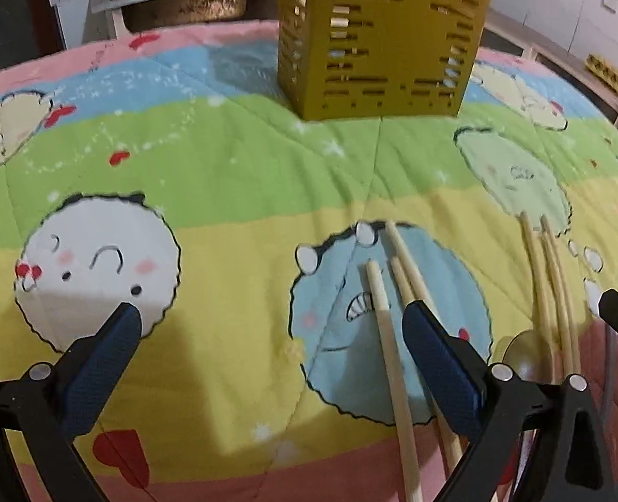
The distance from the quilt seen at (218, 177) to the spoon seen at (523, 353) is 184 mm.
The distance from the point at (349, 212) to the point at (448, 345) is 94 mm.
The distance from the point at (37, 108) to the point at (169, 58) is 141 mm.
